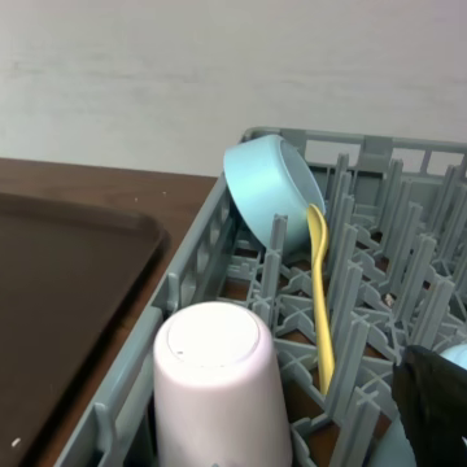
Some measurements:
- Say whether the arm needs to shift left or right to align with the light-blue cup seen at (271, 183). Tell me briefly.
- From what I can see, right.
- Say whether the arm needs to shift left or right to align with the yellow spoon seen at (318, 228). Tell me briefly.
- From what I can see, right.
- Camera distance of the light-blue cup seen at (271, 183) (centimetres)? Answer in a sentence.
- The light-blue cup seen at (271, 183) sits about 35.3cm away.
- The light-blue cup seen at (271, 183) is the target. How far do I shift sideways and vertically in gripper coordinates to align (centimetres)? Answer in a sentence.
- The alignment correction needed for the light-blue cup seen at (271, 183) in the end effector's frame is 7.5cm to the right and 3.9cm down.
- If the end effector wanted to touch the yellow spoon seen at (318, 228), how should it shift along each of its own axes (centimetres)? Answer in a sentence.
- In the end effector's own frame, reaching the yellow spoon seen at (318, 228) takes a move of 11.2cm to the right, 7.0cm down and 24.4cm forward.
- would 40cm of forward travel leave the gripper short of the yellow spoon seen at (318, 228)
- No.
